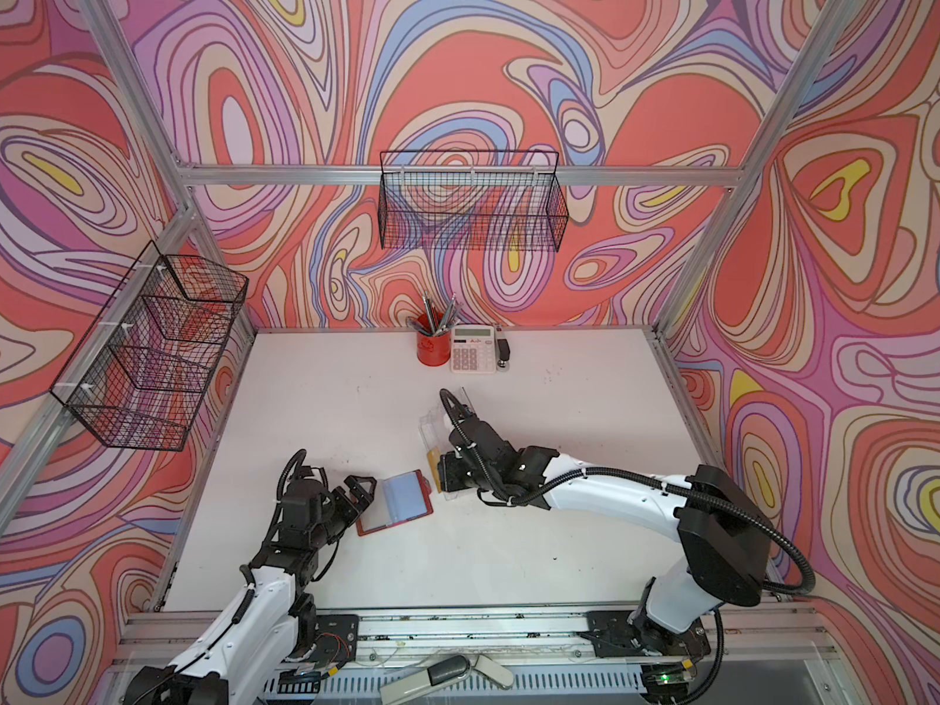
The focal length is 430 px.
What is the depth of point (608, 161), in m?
0.940
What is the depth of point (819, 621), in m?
0.771
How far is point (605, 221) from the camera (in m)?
1.049
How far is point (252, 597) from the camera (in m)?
0.542
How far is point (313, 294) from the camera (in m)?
1.187
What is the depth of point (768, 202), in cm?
87.9
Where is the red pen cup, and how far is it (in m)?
(432, 351), 1.110 m
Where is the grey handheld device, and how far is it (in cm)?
(454, 665), 67.3 cm
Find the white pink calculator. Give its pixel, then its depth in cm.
(473, 348), 117.6 cm
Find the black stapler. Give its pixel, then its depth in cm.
(503, 351), 113.2 cm
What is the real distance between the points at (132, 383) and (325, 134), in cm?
60.3
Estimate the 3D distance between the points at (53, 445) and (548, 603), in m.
0.829
